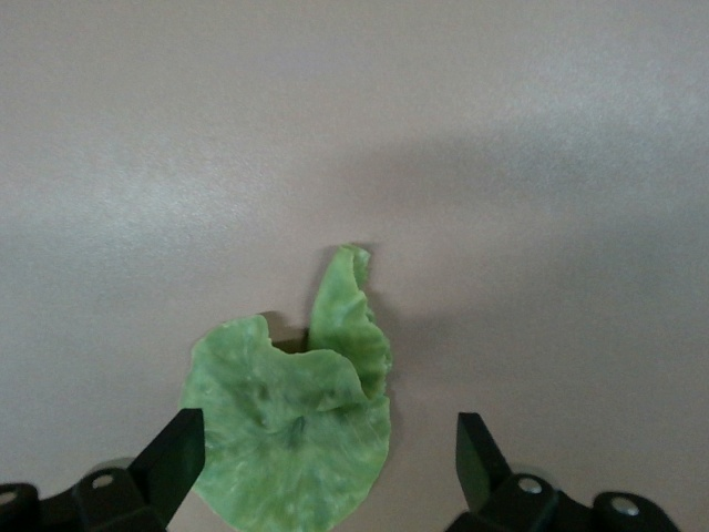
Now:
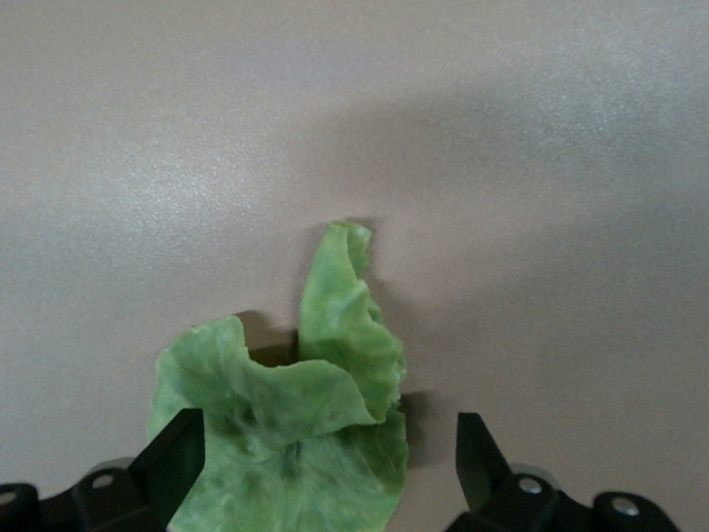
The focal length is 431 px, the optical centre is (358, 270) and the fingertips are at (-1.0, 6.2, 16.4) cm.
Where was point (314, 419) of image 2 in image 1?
[320, 398]
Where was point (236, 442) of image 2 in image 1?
[253, 417]
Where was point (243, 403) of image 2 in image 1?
[261, 385]
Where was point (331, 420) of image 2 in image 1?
[333, 399]
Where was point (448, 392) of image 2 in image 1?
[424, 382]
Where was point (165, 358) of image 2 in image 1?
[200, 347]
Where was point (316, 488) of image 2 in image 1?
[314, 457]
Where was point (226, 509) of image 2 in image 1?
[240, 473]
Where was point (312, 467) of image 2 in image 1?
[313, 439]
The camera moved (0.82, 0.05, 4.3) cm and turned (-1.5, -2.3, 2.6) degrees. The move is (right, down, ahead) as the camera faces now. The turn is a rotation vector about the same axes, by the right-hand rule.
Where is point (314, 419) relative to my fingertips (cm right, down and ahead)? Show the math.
Match in image 1: (320, 398)
Lens distortion: small
Without the rotation = (320, 398) rotated by (1.5, 2.3, -2.6) degrees = (343, 387)
Disparity in y = 387 - 419 = -32 px
Pixels from centre = 387 - 270 = 117 px
Depth = (focal length * move down - pixels from centre * move ahead) / disparity = (431 * 0.05 - 117 * 4.3) / (-32) = (21.55 - 503.1) / (-32) = -481.55 / (-32) = 15.0 cm
Right of the camera = (x - centre x) * depth / focal length = (314 - 358) * 15.0 / 431 = -1.5 cm
Down from the camera = (y - centre y) * depth / focal length = (419 - 270) * 15.0 / 431 = 5.2 cm
From the fingertips = (right, down, depth) - fingertips = (-1.5, 5.2, 15.0) - (-1.0, 6.2, 16.4) = (-0.5, -1.0, -1.4) cm
Is that point where the fingertips would close? maybe
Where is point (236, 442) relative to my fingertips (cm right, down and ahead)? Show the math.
Match in image 1: (253, 417)
Lens distortion: small
Without the rotation = (253, 417) rotated by (1.5, 2.3, -2.6) degrees = (278, 407)
Disparity in x = 278 - 236 = 42 px
Pixels from centre = 278 - 358 = -80 px
Depth = (focal length * move right - pixels from centre * move ahead) / disparity = (431 * 0.82 - (-80) * 4.3) / 42 = (353.42 - (-344)) / 42 = 697.42 / 42 = 16.6 cm
Right of the camera = (x - centre x) * depth / focal length = (236 - 358) * 16.6 / 431 = -4.7 cm
Down from the camera = (y - centre y) * depth / focal length = (442 - 270) * 16.6 / 431 = 6.6 cm
From the fingertips = (right, down, depth) - fingertips = (-4.7, 6.6, 16.6) - (-1.0, 6.2, 16.4) = (-3.7, 0.4, 0.2) cm
Is that point where the fingertips would close? maybe
